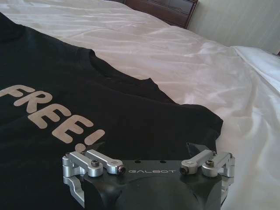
depth to the T-shirt located at (x=110, y=110) (mm)	296
depth to the spot at pixel (x=180, y=12) (mm)	2636
depth to the spot at pixel (x=16, y=158) (mm)	190
depth to the spot at pixel (x=261, y=74) (mm)	831
depth to the spot at pixel (x=148, y=54) (mm)	570
